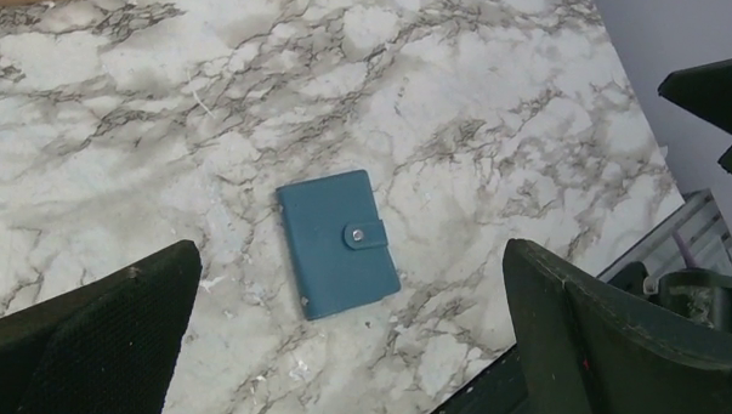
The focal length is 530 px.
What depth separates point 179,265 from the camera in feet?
0.437

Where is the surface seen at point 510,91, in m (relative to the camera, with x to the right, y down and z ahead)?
(0.161, -0.128, 0.576)

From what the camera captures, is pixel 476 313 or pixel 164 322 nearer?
pixel 164 322

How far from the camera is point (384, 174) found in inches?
18.46

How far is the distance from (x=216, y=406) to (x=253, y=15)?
11.96 inches

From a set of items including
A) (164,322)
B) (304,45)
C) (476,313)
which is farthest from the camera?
(476,313)

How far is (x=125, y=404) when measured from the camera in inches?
4.19

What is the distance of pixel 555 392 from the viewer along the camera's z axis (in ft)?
0.367

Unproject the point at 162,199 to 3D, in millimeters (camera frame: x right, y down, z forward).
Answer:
(-142, -5, 370)

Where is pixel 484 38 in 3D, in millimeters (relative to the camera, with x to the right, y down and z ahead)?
(132, -187, 573)

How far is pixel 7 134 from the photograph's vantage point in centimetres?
33.1

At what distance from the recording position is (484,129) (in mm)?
543

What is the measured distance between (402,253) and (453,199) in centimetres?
8.1

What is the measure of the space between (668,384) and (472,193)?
45.5 centimetres

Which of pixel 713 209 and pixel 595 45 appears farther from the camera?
pixel 713 209

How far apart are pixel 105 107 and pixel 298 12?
7.26 inches

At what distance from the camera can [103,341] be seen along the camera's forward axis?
0.097 meters

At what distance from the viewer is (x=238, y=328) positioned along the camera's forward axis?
0.379 m

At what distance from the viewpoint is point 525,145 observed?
0.571 meters

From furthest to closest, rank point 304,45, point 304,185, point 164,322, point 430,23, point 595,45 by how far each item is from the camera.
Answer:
point 595,45
point 430,23
point 304,45
point 304,185
point 164,322

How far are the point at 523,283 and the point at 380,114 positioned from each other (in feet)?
1.192

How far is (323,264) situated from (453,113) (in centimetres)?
22.0

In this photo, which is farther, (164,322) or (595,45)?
(595,45)
